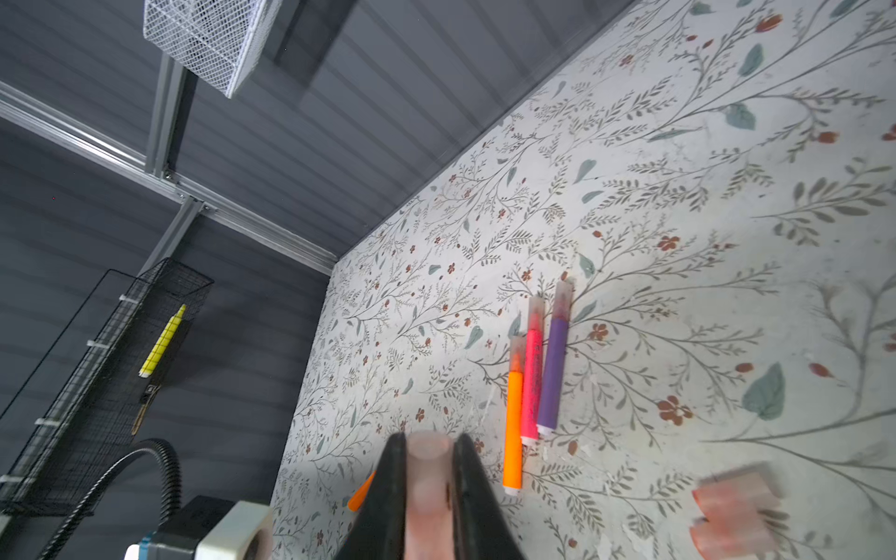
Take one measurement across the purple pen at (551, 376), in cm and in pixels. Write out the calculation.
Real size ≈ 13.5 cm
Edges: (545, 435), (563, 281)
Size in the image = √((563 - 545)² + (435 - 281)²) = 155 px
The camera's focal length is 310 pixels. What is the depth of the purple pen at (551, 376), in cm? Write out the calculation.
Depth = focal length × real size / size in the image = 310 × 13.5 / 155 = 27.0 cm
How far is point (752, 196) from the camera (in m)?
0.232
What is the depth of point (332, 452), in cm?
53.6
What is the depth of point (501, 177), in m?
0.477
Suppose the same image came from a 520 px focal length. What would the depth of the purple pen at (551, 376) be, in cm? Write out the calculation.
Depth = focal length × real size / size in the image = 520 × 13.5 / 155 = 45.3 cm
